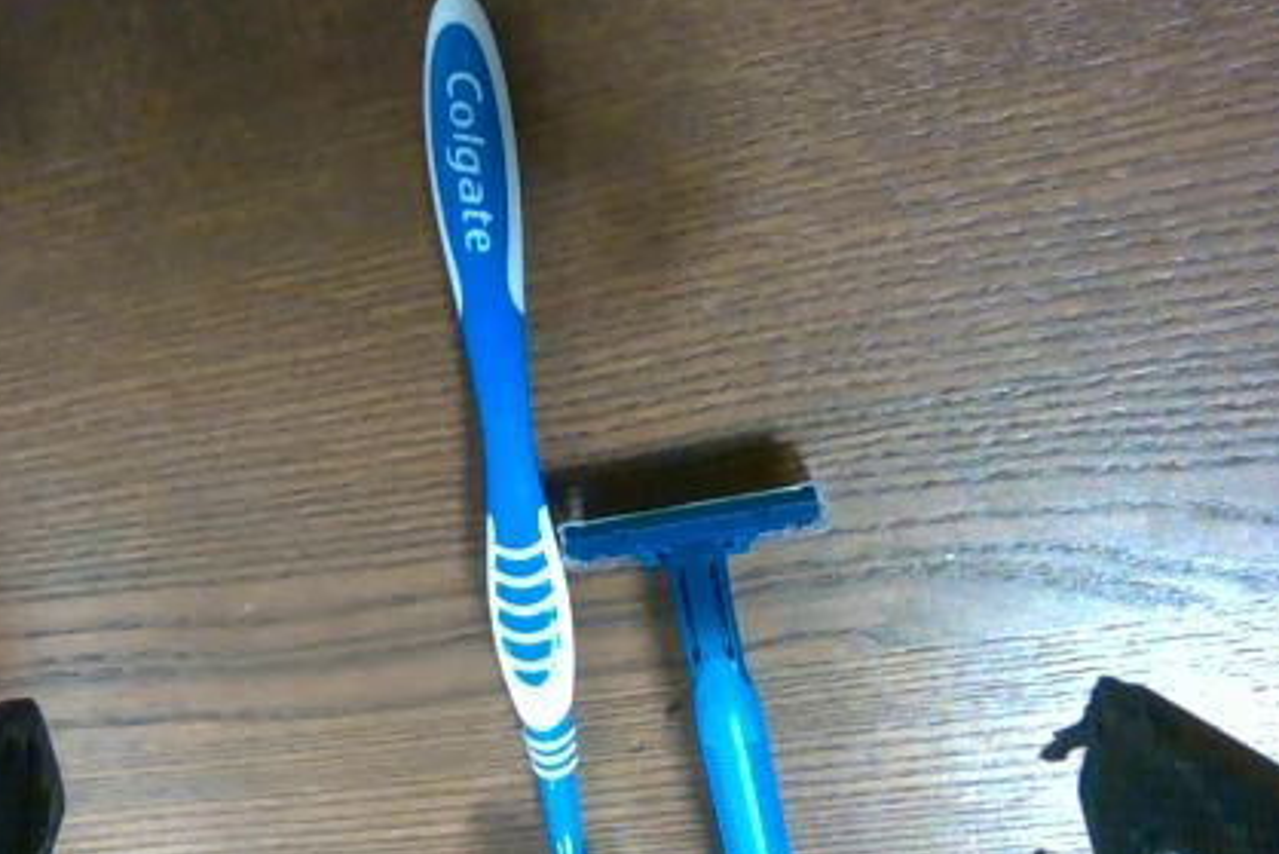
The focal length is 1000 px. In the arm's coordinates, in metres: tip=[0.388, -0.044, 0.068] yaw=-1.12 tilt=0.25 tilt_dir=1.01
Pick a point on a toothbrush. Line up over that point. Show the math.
Toothbrush: at (515, 543)
Going straight down, the gripper lands at: (587, 521)
Error right in the image: about -0.012 m
Error up in the image: about -0.003 m
Image right, in the arm's axes = (cos(yaw), sin(yaw)) = (cos(-1.12), sin(-1.12)) = (0.436, -0.900)
Image up, in the arm's axes = (-sin(yaw), cos(yaw)) = (0.900, 0.436)
Move = error right * image right + error up * image up = -0.012 * (0.436, -0.900) + (-0.003) * (0.900, 0.436) = (-0.008, 0.009) m
Target = tip + move = (0.388, -0.044) + (-0.008, 0.009) = (0.380, -0.035) m
Length of the move = sqrt((-0.008)^2 + 0.009^2) = 0.012 m
Lined up before moving (within 0.02 m)? 0.012 < 0.02, so yes
